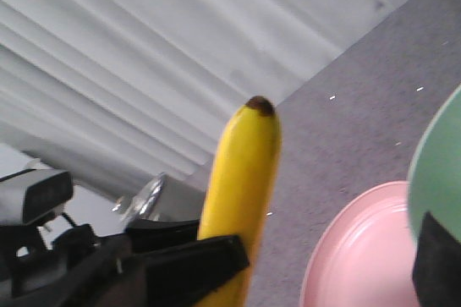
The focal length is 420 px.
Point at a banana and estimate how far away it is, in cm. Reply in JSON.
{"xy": [239, 192], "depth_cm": 23.7}
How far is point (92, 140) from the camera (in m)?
1.378
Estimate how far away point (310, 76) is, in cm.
93.0
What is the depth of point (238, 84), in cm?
101.2
